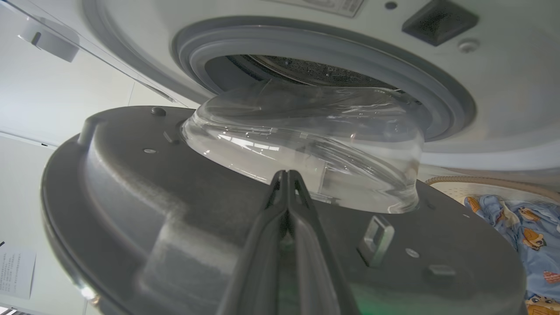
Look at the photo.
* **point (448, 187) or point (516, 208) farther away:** point (448, 187)
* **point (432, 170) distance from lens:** 0.386m
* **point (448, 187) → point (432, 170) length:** 0.068m
